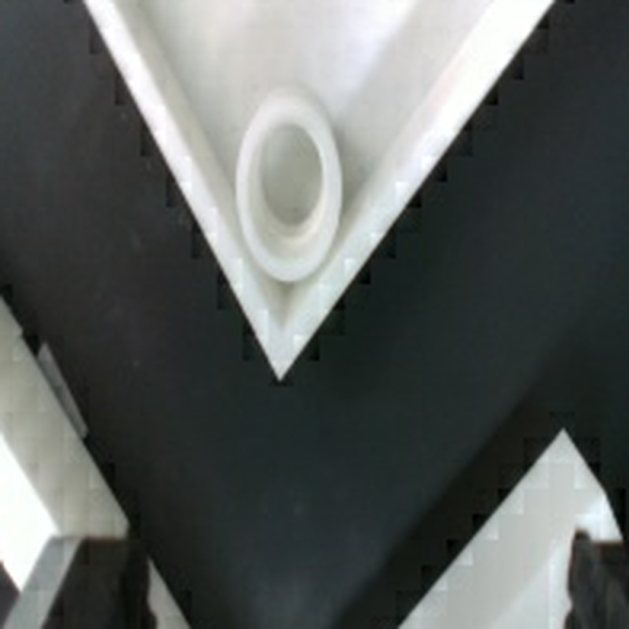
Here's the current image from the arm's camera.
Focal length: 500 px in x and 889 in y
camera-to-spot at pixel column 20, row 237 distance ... 19.2 cm
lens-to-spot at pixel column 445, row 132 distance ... 16.3 cm
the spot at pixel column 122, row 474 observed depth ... 20.7 cm
